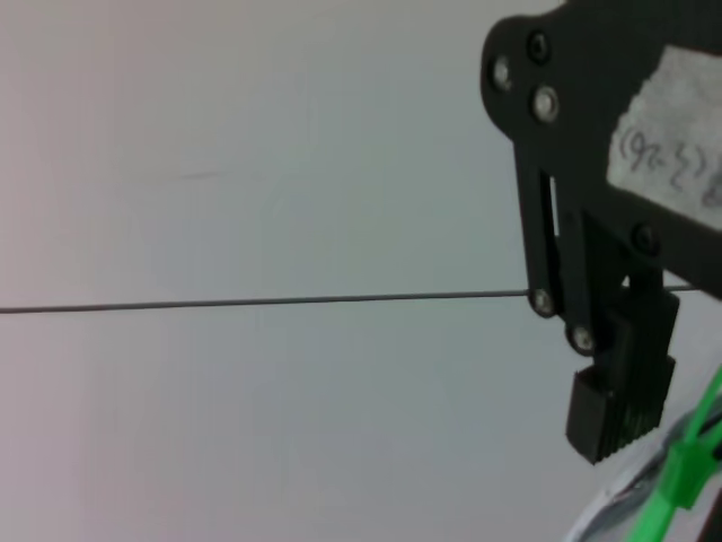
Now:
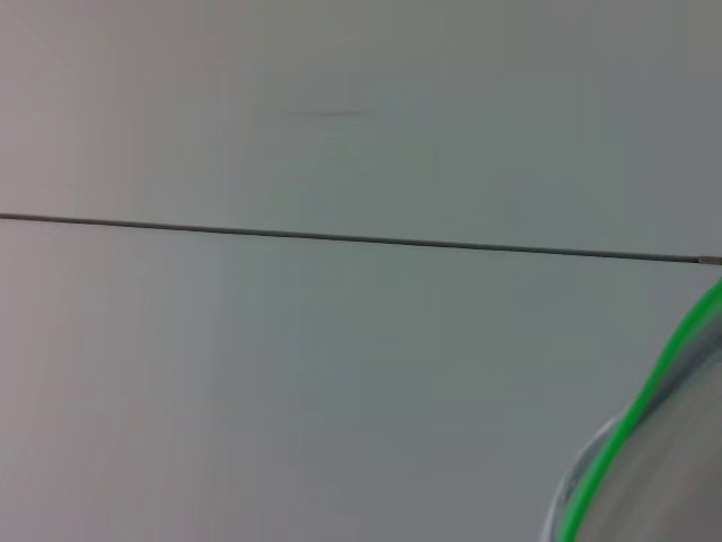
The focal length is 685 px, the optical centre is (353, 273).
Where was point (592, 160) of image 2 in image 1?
[440, 203]
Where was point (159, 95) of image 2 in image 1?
out of view
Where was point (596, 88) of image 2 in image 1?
[435, 134]
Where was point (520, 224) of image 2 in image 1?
[379, 271]
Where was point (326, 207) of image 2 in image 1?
[184, 272]
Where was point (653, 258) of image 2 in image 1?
[506, 292]
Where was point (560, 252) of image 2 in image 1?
[419, 295]
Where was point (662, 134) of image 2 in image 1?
[501, 174]
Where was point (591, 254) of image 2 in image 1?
[449, 294]
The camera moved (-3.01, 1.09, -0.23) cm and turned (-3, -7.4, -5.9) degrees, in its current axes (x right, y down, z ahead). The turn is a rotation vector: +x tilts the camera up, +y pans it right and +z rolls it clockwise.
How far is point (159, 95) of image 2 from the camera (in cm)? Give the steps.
In image 1: out of view, so can't triangulate
Estimated depth ≈ 47.1 cm
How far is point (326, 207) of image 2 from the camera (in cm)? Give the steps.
In image 1: (184, 272)
Lens distortion: small
Without the rotation = (184, 272) rotated by (3, 7.4, 5.9) degrees = (278, 224)
Disparity in x = 278 - 326 = -48 px
Pixels from centre = 278 - 353 = -75 px
Depth = (focal length · move right - pixels from centre · move ahead) / disparity = (685 · (-3.01) - (-75) · (-0.23)) / (-48) = (-2061.85 - 17.25) / (-48) = -2079.1 / (-48) = 43.3 cm
